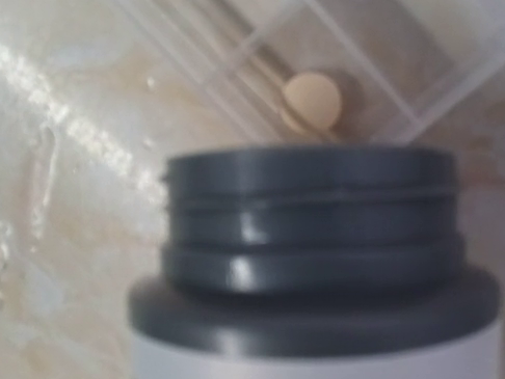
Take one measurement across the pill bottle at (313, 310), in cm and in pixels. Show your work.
Physical size ≈ 4.4 cm
Edges: (131, 310), (499, 310)
Apparent size = 499 − 131 = 368 px
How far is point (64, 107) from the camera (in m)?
0.11
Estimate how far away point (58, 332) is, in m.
0.14
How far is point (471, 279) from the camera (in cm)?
6.4
